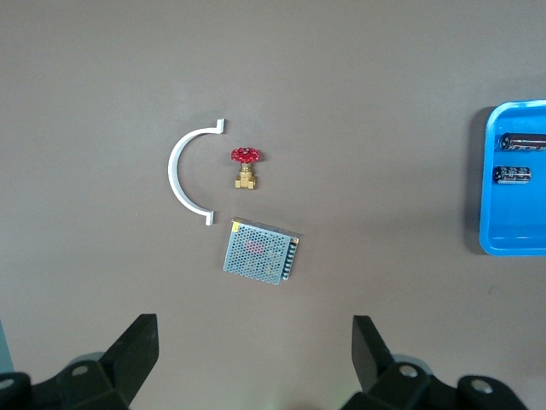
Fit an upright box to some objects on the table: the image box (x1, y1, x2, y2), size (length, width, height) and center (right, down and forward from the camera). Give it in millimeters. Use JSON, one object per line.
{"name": "brass valve with red handle", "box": [231, 148, 260, 190], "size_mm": [73, 48, 45], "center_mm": [-50, -67, 604]}
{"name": "metal power supply", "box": [224, 218, 299, 284], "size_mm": [126, 109, 39], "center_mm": [-21, 86, 632]}
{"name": "white curved plastic bracket", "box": [168, 119, 224, 226], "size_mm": [196, 97, 23], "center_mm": [-147, -64, 626]}

